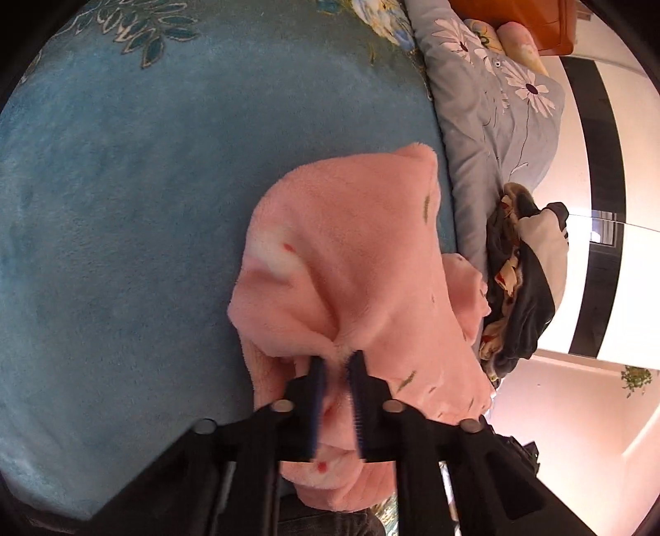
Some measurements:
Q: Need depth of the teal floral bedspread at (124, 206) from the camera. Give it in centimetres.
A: 8.6 centimetres
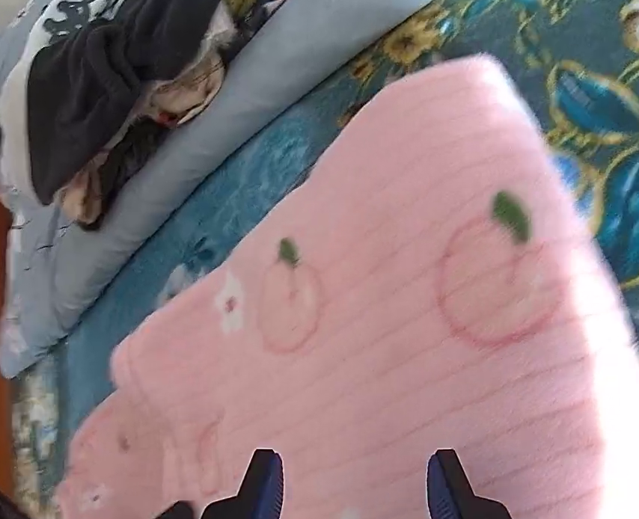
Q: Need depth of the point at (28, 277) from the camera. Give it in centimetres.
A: 67.6 centimetres
